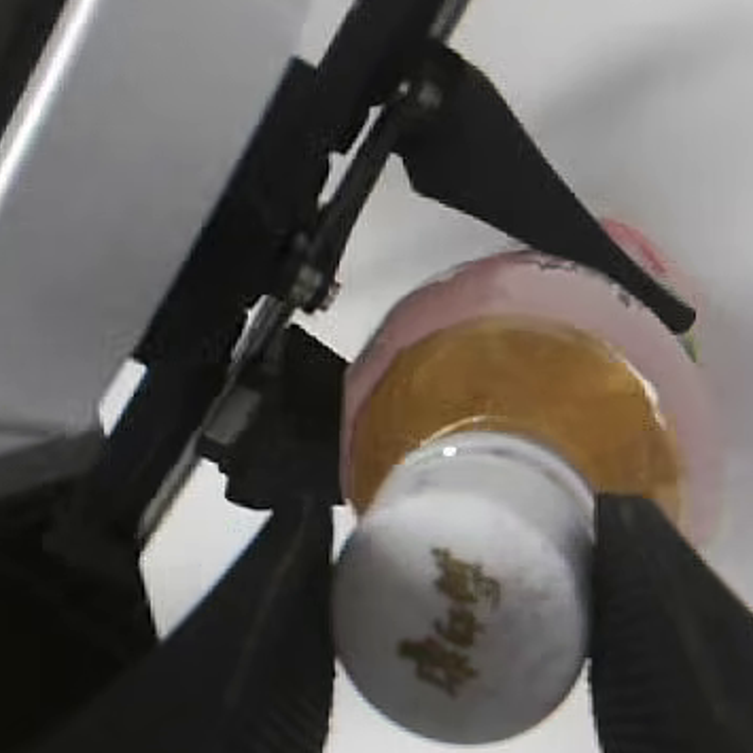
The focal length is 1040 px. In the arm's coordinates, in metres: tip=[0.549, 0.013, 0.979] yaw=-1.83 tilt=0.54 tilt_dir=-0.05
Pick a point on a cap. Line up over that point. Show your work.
Cap: pixel (461, 588)
Spot straight below the gripper: (467, 576)
Error right in the image ~ 0.000 m
Error up in the image ~ -0.001 m
Image right, in the arm's axes = (cos(yaw), sin(yaw)) = (cos(-1.83), sin(-1.83)) = (-0.256, -0.967)
Image up, in the arm's axes = (-sin(yaw), cos(yaw)) = (0.967, -0.256)
Move = error right * image right + error up * image up = 0.000 * (-0.256, -0.967) + (-0.001) * (0.967, -0.256) = (-0.001, 0.000) m
New position = tip + move = (0.549, 0.013) + (-0.001, 0.000) = (0.548, 0.013) m
Length of the move = sqrt((-0.001)**2 + 0.000**2) = 0.001 m
Lined up to begin with (within 0.02 m)? 0.001 < 0.02, so yes
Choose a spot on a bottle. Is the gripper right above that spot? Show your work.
Bottle: pixel (518, 391)
Spot straight below the gripper: (467, 576)
Error right in the image ~ 0.004 m
Error up in the image ~ 0.024 m
Image right, in the arm's axes = (cos(yaw), sin(yaw)) = (cos(-1.83), sin(-1.83)) = (-0.256, -0.967)
Image up, in the arm's axes = (-sin(yaw), cos(yaw)) = (0.967, -0.256)
Move = error right * image right + error up * image up = 0.004 * (-0.256, -0.967) + 0.024 * (0.967, -0.256) = (0.022, -0.010) m
New position = tip + move = (0.549, 0.013) + (0.022, -0.010) = (0.571, 0.003) m
Length of the move = sqrt(0.022**2 + (-0.010)**2) = 0.024 m
Lined up (within 0.02 m)? 0.024 >= 0.02, so no
